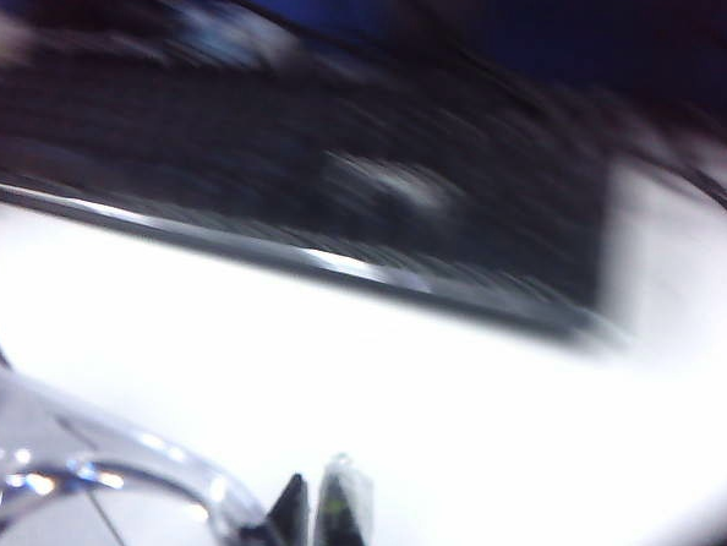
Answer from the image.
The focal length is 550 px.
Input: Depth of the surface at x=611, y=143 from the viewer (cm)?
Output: 26.2
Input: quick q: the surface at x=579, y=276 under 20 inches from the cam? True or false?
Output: True
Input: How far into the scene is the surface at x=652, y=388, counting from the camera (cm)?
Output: 23.2
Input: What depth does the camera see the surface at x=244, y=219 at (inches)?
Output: 10.5
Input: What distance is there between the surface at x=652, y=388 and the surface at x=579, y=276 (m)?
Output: 0.060
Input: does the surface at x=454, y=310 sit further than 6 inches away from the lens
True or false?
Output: True
